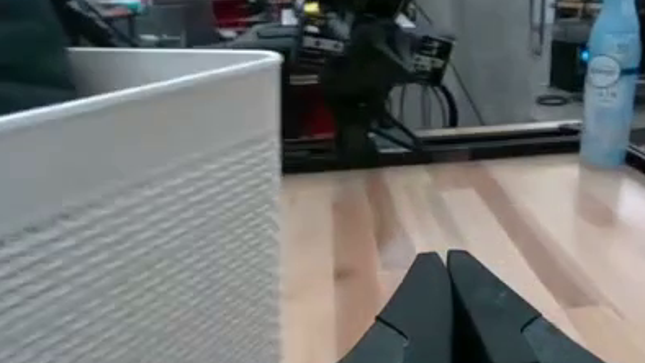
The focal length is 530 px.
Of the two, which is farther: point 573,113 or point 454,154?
point 573,113

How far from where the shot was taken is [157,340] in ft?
0.571

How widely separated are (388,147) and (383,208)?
0.167 metres

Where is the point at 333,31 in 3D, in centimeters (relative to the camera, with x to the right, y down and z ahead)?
(1.3, -16.2, 57.9)

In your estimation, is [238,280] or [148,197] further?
[238,280]

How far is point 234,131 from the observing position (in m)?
0.184

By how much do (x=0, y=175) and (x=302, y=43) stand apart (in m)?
0.473

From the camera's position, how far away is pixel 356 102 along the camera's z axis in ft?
2.398

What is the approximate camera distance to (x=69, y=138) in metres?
0.131

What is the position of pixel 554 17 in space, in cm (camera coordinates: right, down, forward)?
(253.7, -180.3, 556.0)

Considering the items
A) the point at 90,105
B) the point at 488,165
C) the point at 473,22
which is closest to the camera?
the point at 90,105

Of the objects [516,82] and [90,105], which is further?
[516,82]

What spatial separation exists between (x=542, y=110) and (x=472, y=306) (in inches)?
184.36

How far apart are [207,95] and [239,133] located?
0.022 meters

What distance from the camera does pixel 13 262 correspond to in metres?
0.127

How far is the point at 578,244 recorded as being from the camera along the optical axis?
49.4 centimetres

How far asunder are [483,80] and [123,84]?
2.375 m

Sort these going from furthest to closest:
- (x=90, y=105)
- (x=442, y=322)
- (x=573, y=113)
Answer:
(x=573, y=113)
(x=90, y=105)
(x=442, y=322)

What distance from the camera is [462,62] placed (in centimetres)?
239.9

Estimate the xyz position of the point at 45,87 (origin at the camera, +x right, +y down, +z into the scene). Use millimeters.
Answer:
(-119, -41, 245)

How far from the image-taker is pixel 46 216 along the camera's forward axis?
13.1 centimetres

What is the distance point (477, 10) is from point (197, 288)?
2.401 m

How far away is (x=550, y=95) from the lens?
4866 millimetres
